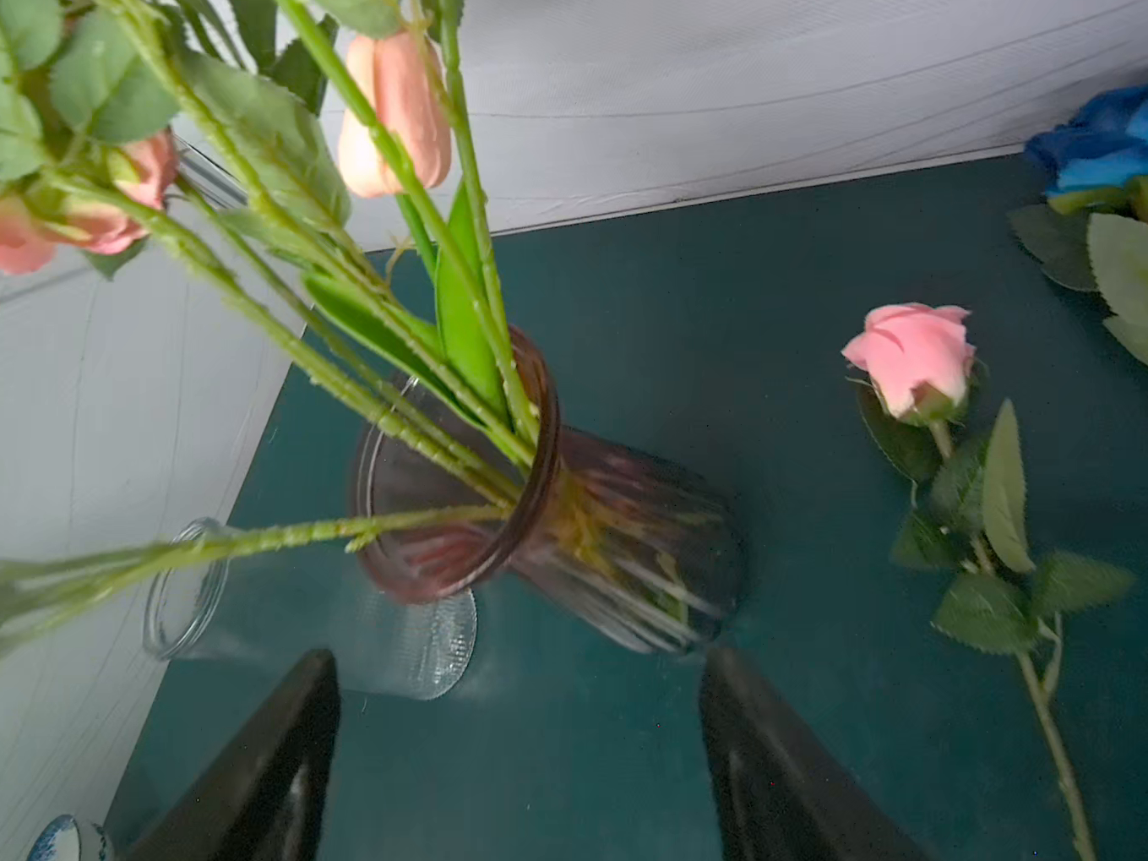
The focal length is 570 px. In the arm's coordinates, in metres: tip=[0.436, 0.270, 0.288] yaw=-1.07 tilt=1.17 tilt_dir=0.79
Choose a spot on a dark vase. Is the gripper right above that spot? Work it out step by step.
Dark vase: at (617, 534)
Where the gripper would land: (831, 743)
Gap right in the picture ≈ -0.042 m
Gap up in the picture ≈ 0.070 m
Picture right, in the arm's axes = (cos(yaw), sin(yaw)) = (cos(-1.07), sin(-1.07)) = (0.480, -0.877)
Picture up, in the arm's axes = (-sin(yaw), cos(yaw)) = (0.877, 0.480)
Move = gap right × picture right + gap up × picture up = -0.042 × (0.480, -0.877) + 0.070 × (0.877, 0.480) = (0.041, 0.070) m
New position = tip + move = (0.436, 0.270) + (0.041, 0.070) = (0.477, 0.340) m
Distance to move = √(0.041² + 0.070²) = 0.081 m
Lined up (within 0.02 m)? 0.081 ≥ 0.02, so no
